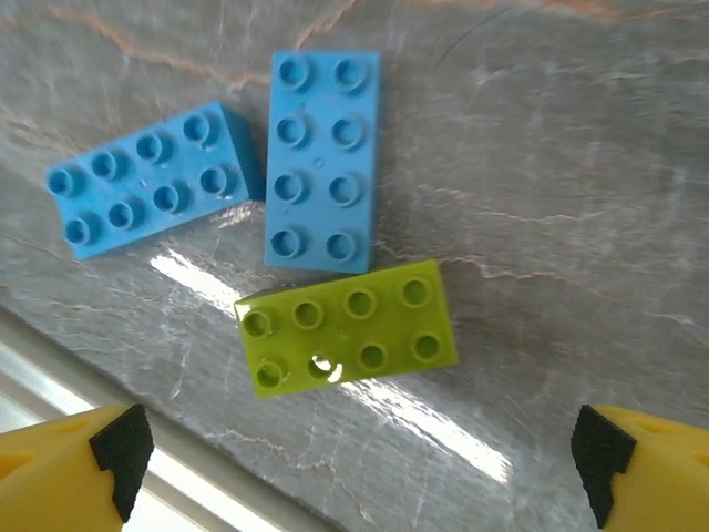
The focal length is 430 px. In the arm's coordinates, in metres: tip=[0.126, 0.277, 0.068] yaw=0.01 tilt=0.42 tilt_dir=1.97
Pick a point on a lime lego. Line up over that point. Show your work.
Lime lego: at (350, 327)
Spot straight below the gripper: (379, 374)
Error right in the picture ≈ -0.009 m
Error up in the picture ≈ 0.014 m
Picture right, in the arm's axes = (cos(yaw), sin(yaw)) = (cos(0.01), sin(0.01)) = (1.000, 0.010)
Picture up, in the arm's axes = (-sin(yaw), cos(yaw)) = (-0.010, 1.000)
Move = error right × picture right + error up × picture up = -0.009 × (1.000, 0.010) + 0.014 × (-0.010, 1.000) = (-0.009, 0.014) m
Target = tip + move = (0.126, 0.277) + (-0.009, 0.014) = (0.117, 0.291) m
Length of the move = √((-0.009)² + 0.014²) = 0.017 m
Lined up before the move (within 0.02 m)? 0.017 < 0.02, so yes
